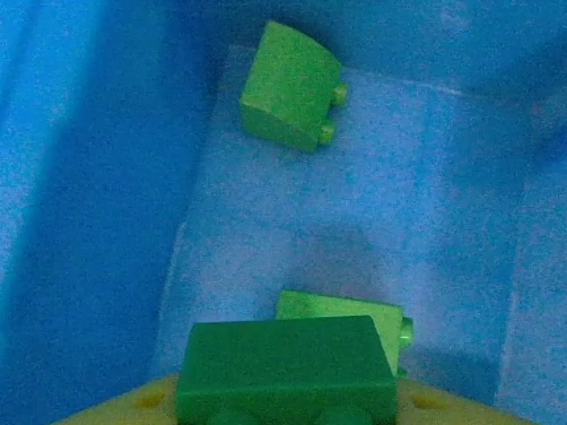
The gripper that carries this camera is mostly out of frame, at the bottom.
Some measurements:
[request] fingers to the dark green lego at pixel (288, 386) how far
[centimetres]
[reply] 2.1 cm
